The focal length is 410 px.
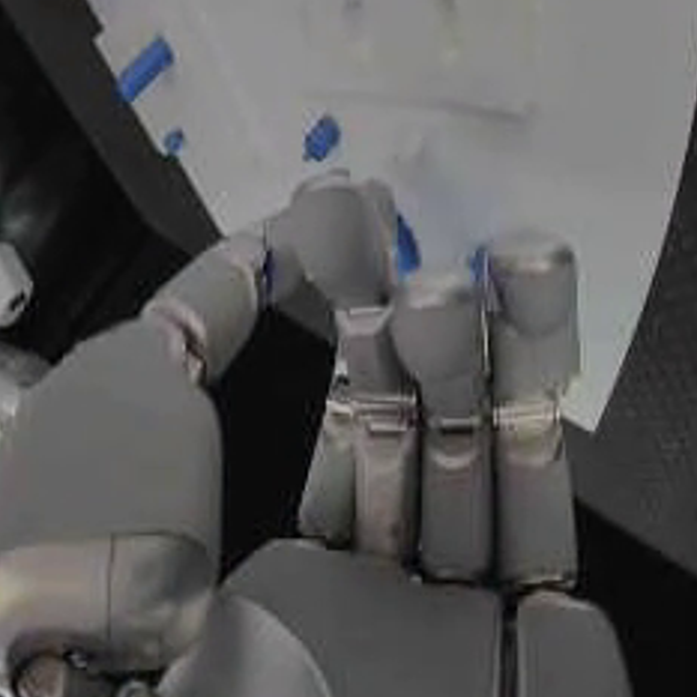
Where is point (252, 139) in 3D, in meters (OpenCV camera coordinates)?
(-0.058, -0.105, 0.234)

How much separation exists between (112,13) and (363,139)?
0.217m

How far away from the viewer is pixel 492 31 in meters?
0.103

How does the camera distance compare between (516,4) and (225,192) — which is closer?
(516,4)

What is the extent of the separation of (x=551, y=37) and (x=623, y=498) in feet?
0.794

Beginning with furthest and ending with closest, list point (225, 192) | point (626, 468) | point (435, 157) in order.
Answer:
1. point (225, 192)
2. point (626, 468)
3. point (435, 157)

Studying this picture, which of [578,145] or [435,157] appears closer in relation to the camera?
[578,145]

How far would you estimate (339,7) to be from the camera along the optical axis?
126mm

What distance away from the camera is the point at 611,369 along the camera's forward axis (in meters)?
0.174

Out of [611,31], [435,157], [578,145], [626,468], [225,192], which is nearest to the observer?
[611,31]

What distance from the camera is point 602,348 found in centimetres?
17.0

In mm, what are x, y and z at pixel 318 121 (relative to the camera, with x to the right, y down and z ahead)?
(-13, -88, 184)

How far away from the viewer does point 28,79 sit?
1.468ft

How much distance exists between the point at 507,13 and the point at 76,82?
0.515m

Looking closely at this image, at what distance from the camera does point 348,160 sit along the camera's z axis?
0.196 meters

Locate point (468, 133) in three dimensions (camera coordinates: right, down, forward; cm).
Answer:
(4.6, -6.3, 14.1)

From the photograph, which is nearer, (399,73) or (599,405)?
(399,73)

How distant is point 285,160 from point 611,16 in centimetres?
18.8

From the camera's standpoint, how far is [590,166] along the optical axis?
0.387ft

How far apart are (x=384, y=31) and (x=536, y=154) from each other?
0.063 m

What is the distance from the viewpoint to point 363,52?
135mm

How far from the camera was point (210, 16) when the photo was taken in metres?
0.172

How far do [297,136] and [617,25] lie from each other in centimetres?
16.3
